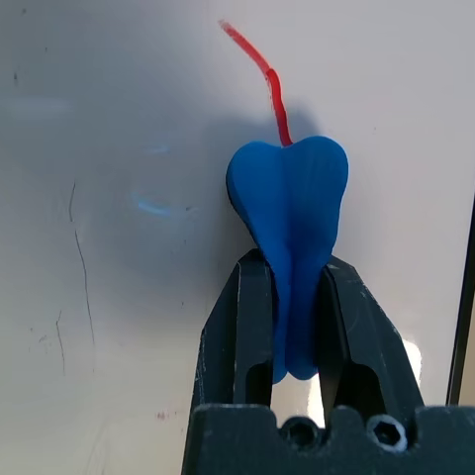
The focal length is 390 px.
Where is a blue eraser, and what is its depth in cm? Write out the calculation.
Pixel: (286, 190)
Edges: (285, 147), (304, 378)
Span in the image = sqrt((304 - 285)^2 + (378 - 147)^2) = 232 px
Real span ≈ 6.9 cm
Depth = focal length * real span / span in the image = 390 * 6.9 / 232 = 11.6 cm
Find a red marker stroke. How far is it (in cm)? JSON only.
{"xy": [270, 74], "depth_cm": 13.9}
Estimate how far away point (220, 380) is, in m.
0.075
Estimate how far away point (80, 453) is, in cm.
14.3
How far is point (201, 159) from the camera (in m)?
0.138
